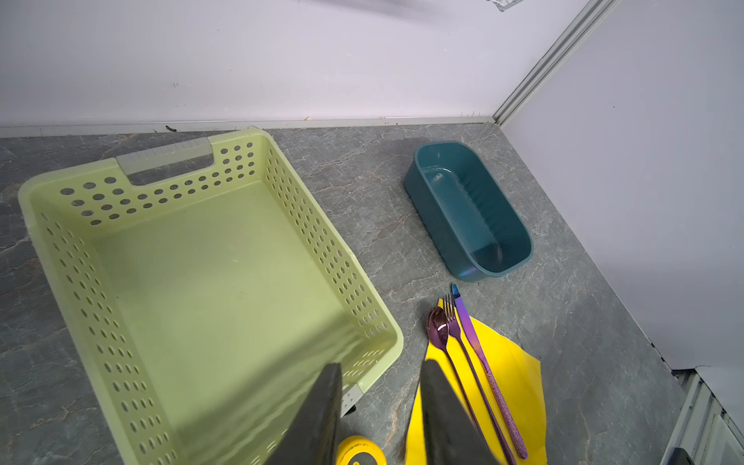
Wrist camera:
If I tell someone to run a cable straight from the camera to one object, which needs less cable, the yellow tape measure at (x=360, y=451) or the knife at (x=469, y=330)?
The yellow tape measure.
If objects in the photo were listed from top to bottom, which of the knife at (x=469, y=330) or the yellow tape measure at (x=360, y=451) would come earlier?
The knife.
